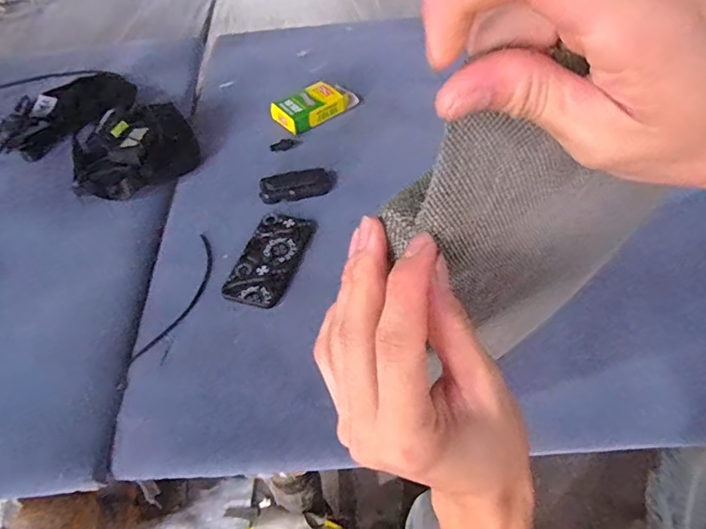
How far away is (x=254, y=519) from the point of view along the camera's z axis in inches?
46.45

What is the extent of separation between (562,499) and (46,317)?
112.0 centimetres

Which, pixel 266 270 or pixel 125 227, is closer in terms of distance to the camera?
pixel 266 270

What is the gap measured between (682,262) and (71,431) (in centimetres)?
77.1

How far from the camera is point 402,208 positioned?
9.11 inches

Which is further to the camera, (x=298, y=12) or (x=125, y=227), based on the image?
(x=298, y=12)

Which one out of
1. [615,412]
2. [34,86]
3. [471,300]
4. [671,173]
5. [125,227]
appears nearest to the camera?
[671,173]

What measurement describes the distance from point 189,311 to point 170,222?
0.545ft

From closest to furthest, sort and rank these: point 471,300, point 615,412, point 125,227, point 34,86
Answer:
point 615,412, point 471,300, point 125,227, point 34,86

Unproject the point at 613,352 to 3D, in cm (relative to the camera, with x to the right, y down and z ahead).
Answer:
(32.2, 10.9, 62.0)

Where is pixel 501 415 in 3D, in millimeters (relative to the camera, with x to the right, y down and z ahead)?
(69, 70, 232)

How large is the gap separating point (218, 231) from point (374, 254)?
0.57 m

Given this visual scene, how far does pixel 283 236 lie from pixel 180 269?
15.4cm

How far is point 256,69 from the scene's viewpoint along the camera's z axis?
1023 millimetres

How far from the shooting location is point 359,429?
224 mm

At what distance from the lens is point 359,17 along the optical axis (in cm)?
140.8

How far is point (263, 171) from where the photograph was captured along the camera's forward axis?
833 mm

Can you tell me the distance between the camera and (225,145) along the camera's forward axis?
88.1 cm

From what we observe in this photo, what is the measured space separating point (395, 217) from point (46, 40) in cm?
167.4

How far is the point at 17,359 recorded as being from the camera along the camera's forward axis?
2.059 feet

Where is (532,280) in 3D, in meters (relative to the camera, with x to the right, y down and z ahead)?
(0.240, 0.022, 0.669)

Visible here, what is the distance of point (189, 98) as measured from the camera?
1.00 metres

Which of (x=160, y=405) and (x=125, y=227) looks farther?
(x=125, y=227)
